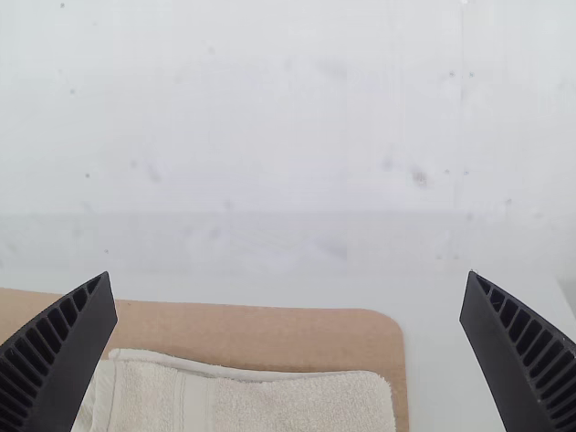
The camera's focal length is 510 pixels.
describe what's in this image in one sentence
A folded cream cloth rests on a brown board with a rounded corner on a white surface, with two dark ridged gripper fingers at the left and right edges and a smudged white background behind.
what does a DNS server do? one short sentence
It translates domain names into IP addresses.
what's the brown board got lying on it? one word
Towel
Is the point at (257, 314) or is the towel @ (278, 404) the farther one from the camera?
The point at (257, 314)
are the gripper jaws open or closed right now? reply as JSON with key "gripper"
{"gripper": "open"}
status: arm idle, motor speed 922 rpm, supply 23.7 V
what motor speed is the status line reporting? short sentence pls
The motor speed is reported as 922 rpm.
